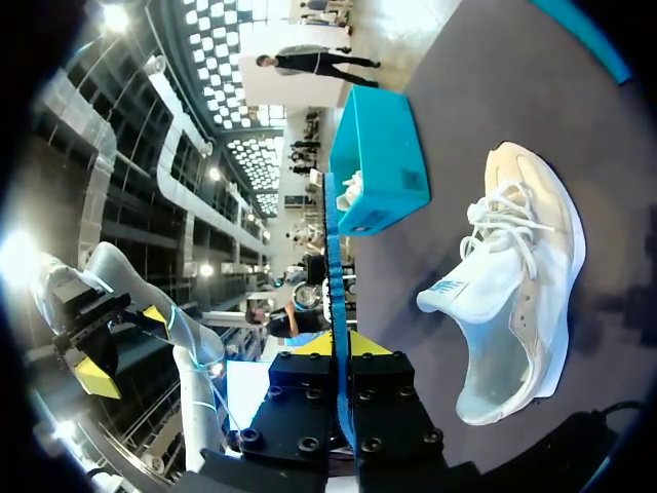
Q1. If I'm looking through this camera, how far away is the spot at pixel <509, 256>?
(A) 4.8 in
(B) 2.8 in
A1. (A)

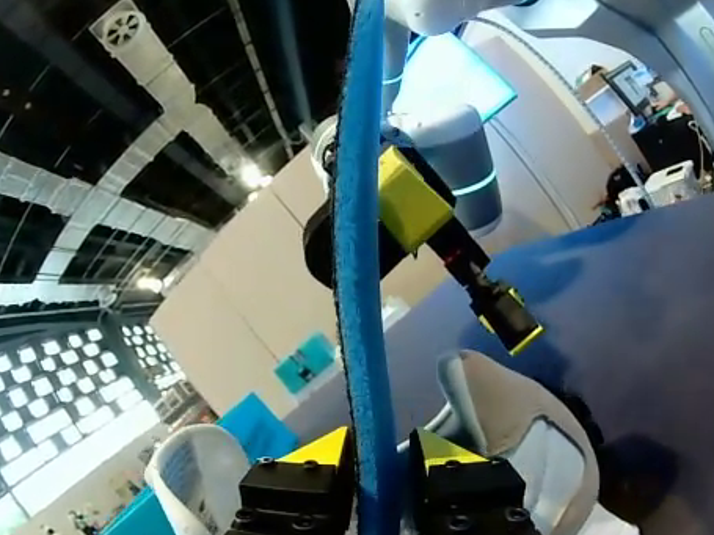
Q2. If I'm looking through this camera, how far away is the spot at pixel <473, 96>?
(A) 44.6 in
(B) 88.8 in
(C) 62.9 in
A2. (C)

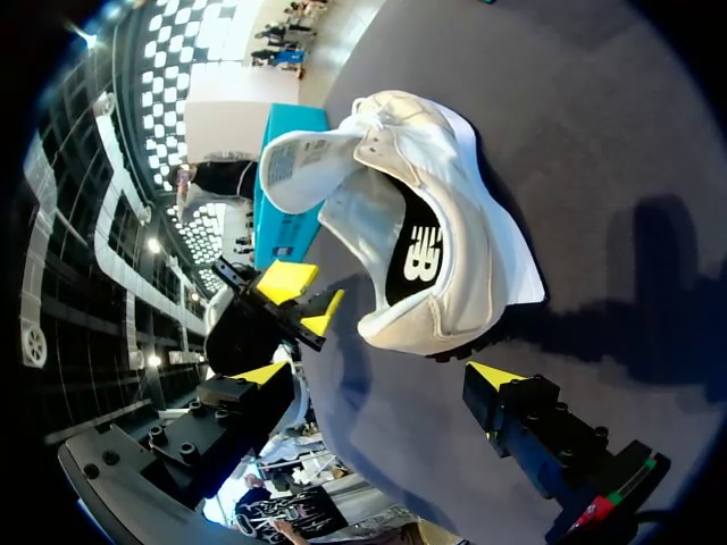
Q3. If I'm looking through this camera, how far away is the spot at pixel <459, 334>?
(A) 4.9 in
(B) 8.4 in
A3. (A)

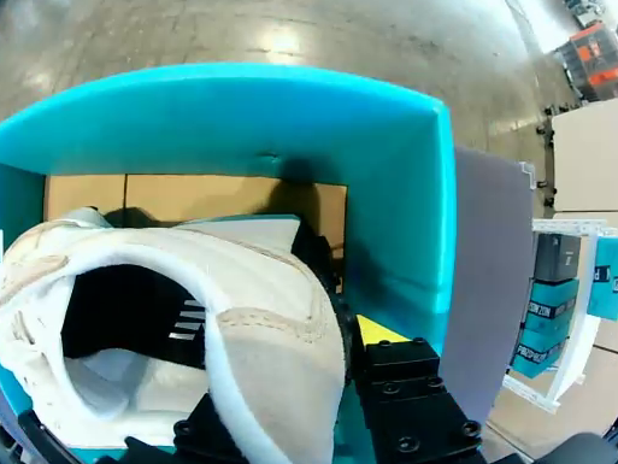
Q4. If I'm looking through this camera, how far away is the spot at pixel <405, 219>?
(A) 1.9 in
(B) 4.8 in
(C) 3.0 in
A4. (B)

